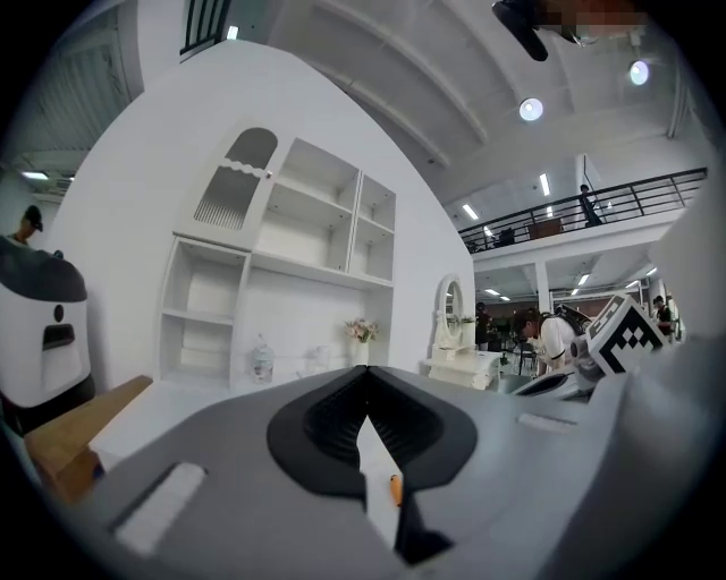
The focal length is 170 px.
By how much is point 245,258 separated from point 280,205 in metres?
0.359

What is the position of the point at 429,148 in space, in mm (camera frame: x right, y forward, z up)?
(1782, 3761, 3779)

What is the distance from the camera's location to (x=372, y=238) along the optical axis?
3.380 ft

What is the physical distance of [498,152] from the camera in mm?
3017

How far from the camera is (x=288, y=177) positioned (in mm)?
840

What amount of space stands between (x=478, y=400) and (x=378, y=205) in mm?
1242

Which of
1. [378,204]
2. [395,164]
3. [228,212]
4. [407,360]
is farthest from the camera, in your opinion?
[395,164]

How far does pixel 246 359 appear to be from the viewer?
0.673m

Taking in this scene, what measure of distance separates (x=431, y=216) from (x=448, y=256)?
1.553 feet

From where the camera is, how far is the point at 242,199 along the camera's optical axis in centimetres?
50.9

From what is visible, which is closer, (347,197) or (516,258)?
(347,197)

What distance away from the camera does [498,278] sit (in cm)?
386.2

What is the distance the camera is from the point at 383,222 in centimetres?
104.7

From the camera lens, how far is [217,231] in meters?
0.455

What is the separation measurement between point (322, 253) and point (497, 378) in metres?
1.971

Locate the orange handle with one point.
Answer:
[395,489]

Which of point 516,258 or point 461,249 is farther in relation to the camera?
point 516,258

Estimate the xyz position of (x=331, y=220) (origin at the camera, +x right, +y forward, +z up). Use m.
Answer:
(-0.170, 0.867, 0.356)
